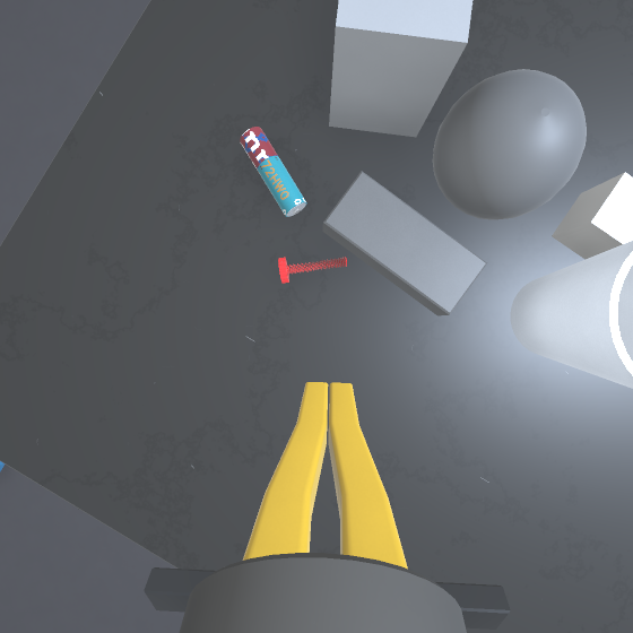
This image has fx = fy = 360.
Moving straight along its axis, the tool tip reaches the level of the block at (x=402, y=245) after 0.07 metres.
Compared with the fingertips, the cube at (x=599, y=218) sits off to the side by 0.13 metres right.
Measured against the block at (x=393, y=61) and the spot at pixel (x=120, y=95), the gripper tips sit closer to the block at (x=393, y=61).
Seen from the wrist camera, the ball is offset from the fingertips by 0.07 metres right.
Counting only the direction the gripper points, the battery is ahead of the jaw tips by 0.10 metres.
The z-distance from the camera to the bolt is 0.20 metres.
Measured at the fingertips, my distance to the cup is 0.11 metres.
